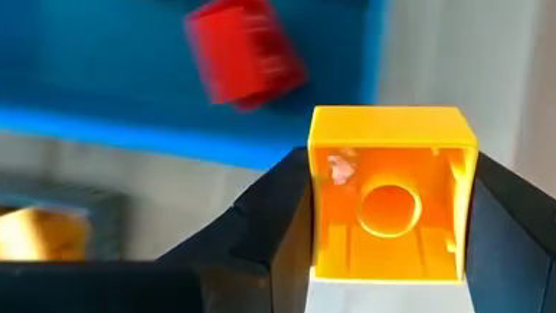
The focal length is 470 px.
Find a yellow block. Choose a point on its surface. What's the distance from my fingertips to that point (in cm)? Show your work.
Where the fingertips would meet: pixel (384, 172), depth ≈ 11.0 cm
Yellow block: pixel (391, 152), depth ≈ 9.0 cm
Forward = object depth − fingertip depth = 9.0 − 11.0 = -2.0 cm
Right of the fingertips ≈ -0.1 cm
Down from the fingertips ≈ -0.7 cm
Total distance = √(forward² + right² + down²) = √((-2.0)² + (-0.1)² + (-0.7)²) = 2.1 cm
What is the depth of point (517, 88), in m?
0.218
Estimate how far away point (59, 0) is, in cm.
22.9
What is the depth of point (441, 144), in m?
0.088
